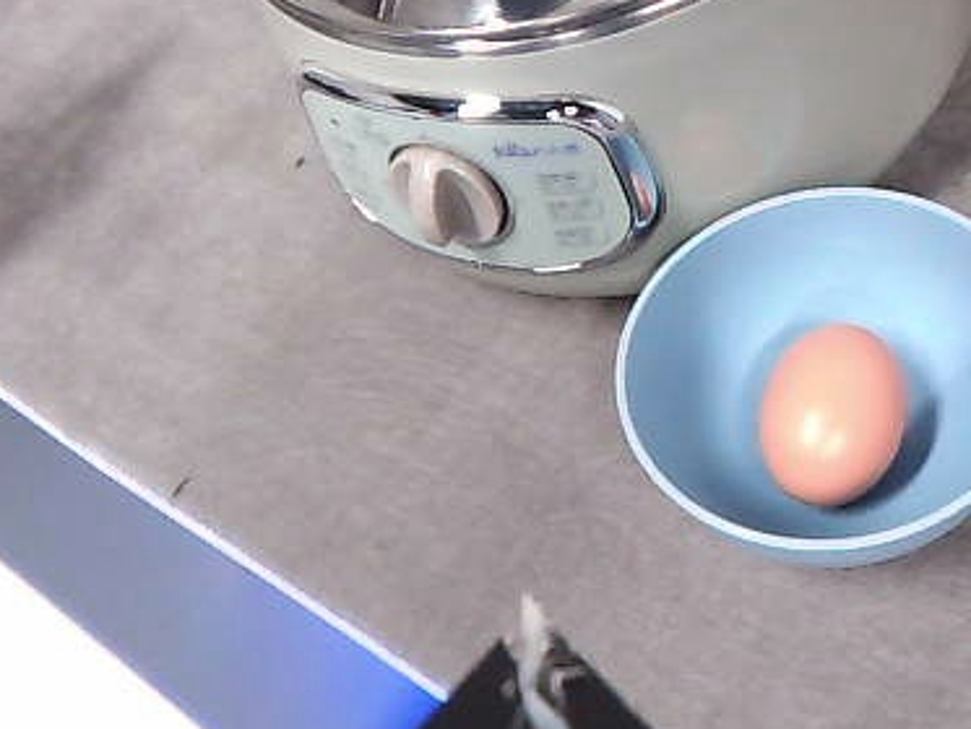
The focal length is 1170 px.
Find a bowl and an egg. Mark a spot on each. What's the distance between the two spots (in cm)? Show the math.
Bowl: pixel (891, 261), depth ≈ 36.9 cm
Egg: pixel (834, 402), depth ≈ 34.5 cm
Gap across the image ≈ 5.1 cm
Depth gap = 36.9 - 34.5 = 2.4 cm
Straight-line distance = √(gap across the image² + depth gap²) = √(5.1² + 2.4²) = 5.6 cm
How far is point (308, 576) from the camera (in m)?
0.413
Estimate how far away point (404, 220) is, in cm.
38.3
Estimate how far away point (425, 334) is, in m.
0.452
